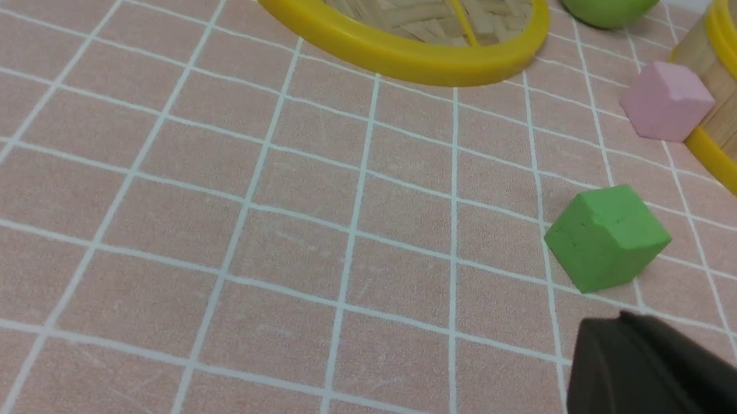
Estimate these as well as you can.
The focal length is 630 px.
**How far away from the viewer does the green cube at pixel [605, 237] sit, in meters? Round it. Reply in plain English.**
In this image, the depth of the green cube at pixel [605, 237] is roughly 0.27 m.

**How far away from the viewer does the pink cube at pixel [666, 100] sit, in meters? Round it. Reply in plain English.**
In this image, the depth of the pink cube at pixel [666, 100] is roughly 0.38 m.

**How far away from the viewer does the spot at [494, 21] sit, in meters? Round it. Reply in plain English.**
In this image, the depth of the spot at [494, 21] is roughly 0.39 m.

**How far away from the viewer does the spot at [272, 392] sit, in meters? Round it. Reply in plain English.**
In this image, the depth of the spot at [272, 392] is roughly 0.21 m.

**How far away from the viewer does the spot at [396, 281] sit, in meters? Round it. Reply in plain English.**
In this image, the depth of the spot at [396, 281] is roughly 0.26 m.

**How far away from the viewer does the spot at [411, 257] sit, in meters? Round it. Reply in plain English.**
In this image, the depth of the spot at [411, 257] is roughly 0.27 m.

